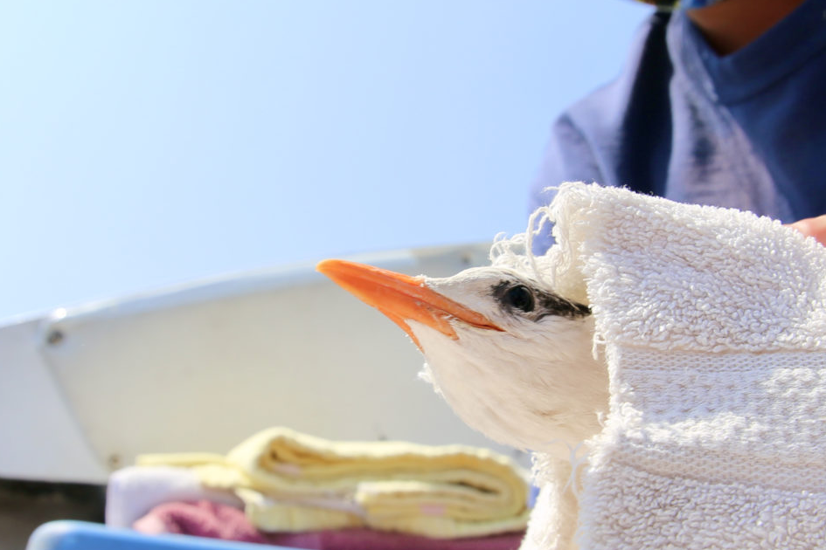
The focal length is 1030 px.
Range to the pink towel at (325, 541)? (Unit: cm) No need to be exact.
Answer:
About 70 cm.
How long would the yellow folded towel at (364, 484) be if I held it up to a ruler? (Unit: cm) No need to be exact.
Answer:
About 27 cm.
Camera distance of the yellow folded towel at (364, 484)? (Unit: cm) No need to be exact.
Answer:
About 71 cm.
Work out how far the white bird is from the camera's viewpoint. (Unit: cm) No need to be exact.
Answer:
About 42 cm.
